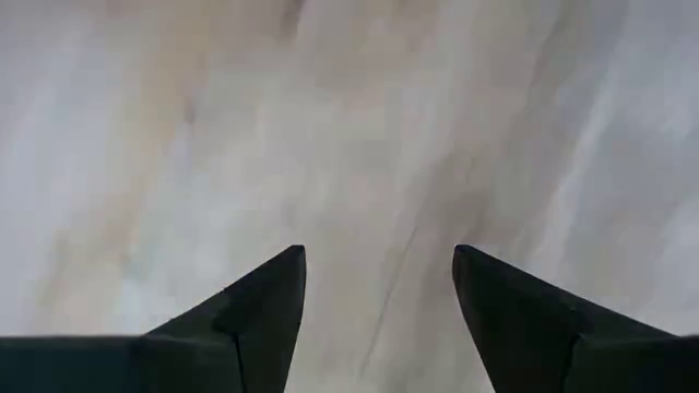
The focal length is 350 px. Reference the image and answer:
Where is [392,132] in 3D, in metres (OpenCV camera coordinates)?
(0.020, -0.034, 0.179)

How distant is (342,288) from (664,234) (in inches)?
6.46

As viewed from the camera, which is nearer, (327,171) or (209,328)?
(209,328)

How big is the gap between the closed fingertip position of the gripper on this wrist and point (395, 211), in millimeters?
69

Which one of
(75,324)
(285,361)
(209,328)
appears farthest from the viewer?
(75,324)

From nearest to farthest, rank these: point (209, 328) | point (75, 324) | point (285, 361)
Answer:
1. point (209, 328)
2. point (285, 361)
3. point (75, 324)

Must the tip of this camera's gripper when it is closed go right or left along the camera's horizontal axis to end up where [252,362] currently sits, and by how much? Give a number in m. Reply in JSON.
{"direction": "left", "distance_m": 0.028}

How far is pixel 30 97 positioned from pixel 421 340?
0.761 feet

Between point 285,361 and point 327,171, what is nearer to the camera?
point 285,361

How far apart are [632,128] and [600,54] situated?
4.2 centimetres

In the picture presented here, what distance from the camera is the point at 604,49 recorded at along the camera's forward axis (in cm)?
18.3

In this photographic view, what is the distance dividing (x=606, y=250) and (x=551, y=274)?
0.031 meters

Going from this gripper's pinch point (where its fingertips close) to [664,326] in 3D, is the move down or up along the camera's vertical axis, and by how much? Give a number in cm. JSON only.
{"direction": "down", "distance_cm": 4.3}

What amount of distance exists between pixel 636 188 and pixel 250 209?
195 millimetres

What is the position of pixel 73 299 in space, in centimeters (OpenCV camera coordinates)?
(-13.7, 4.9, 17.2)

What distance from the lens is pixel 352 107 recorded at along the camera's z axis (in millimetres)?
180

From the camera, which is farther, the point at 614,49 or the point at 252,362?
the point at 614,49

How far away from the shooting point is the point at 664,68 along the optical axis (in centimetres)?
18.2

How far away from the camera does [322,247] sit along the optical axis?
0.574 feet

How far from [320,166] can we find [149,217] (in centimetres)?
8.9

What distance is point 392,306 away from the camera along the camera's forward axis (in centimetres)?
17.4

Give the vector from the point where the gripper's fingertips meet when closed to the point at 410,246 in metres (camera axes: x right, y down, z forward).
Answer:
(0.018, 0.003, 0.066)

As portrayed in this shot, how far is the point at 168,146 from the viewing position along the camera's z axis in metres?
0.178

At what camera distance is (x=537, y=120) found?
0.180m

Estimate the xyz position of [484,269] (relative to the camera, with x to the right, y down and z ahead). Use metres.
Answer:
(0.032, 0.017, 0.087)

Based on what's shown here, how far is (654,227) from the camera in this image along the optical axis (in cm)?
17.6

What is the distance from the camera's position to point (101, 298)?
17.2 cm
